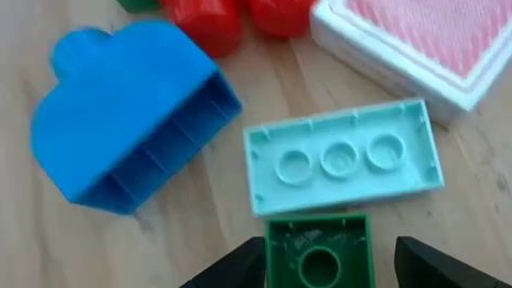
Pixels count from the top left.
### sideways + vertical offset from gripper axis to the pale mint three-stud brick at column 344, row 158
Right 0.2 inches / up 1.0 inches.

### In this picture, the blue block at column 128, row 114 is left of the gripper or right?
Left.

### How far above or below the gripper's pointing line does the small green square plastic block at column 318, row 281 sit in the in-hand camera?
Down 0.2 inches.

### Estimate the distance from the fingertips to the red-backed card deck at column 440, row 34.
Around 3.2 inches.

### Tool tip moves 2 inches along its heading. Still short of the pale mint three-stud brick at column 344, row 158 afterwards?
Nope.

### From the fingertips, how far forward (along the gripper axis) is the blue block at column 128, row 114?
Around 0.6 inches.

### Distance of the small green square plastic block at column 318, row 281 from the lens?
Around 4.1 inches.

